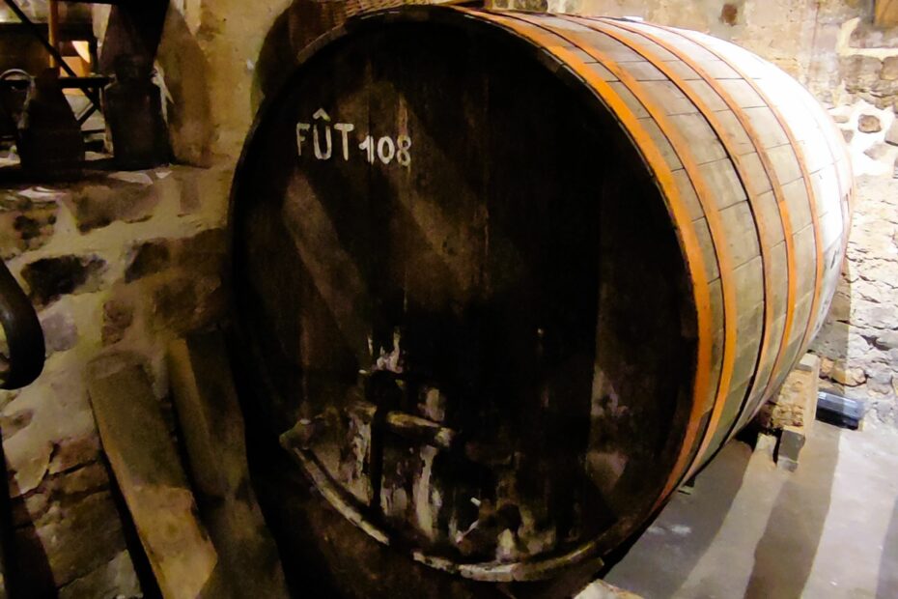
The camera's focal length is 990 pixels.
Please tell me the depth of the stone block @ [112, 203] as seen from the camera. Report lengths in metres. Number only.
3.441
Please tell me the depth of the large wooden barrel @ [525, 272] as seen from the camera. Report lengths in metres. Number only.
2.958
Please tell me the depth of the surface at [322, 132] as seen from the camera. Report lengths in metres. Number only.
3.263
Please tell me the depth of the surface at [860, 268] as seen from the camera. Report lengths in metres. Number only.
4.952
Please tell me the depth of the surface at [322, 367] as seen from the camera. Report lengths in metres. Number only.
3.525
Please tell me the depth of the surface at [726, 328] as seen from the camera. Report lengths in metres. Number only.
2.705
